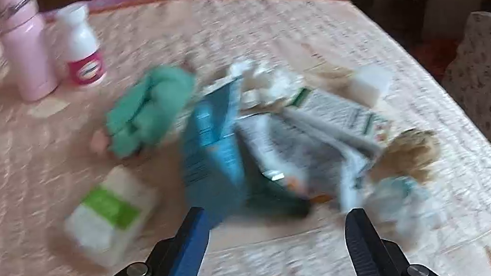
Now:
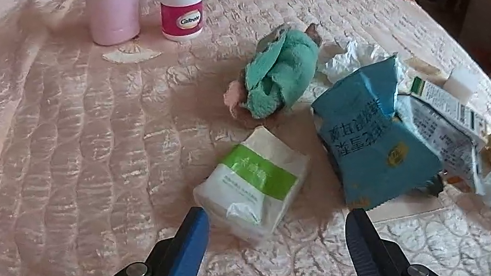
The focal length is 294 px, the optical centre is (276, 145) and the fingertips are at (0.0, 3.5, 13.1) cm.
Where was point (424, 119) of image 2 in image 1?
[278, 138]
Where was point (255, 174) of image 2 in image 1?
[107, 209]
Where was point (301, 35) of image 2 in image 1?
[168, 72]
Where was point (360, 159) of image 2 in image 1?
[198, 187]
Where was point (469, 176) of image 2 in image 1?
[336, 193]
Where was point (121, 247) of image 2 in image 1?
[26, 270]
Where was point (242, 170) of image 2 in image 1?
[97, 206]
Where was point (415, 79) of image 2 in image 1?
[299, 90]
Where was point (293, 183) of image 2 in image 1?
[138, 215]
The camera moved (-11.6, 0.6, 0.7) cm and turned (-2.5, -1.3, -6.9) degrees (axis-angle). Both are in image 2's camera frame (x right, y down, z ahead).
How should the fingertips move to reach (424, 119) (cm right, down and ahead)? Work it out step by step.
Match in image 1: (278, 138)
Lens distortion: too large to triangulate
Estimated depth ≈ 22.9 cm
Right of the camera ≈ 12.7 cm
Down from the camera ≈ -2.2 cm
From the fingertips = (right, down, depth) − fingertips = (12.7, -2.2, 22.9) − (0.0, 3.5, 13.1) = (12.7, -5.7, 9.8) cm
Between the fingers? no
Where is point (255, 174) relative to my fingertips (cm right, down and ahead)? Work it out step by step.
Match in image 1: (107, 209)
Lens distortion: too large to triangulate
Estimated depth ≈ 19.1 cm
Right of the camera = (x − centre x) × depth / focal length = (255 − 276) × 19.1 / 294 = -1.4 cm
Down from the camera = (y − centre y) × depth / focal length = (174 − 145) × 19.1 / 294 = 1.9 cm
From the fingertips = (right, down, depth) − fingertips = (-1.4, 1.9, 19.1) − (0.0, 3.5, 13.1) = (-1.4, -1.6, 6.0) cm
Between the fingers? no
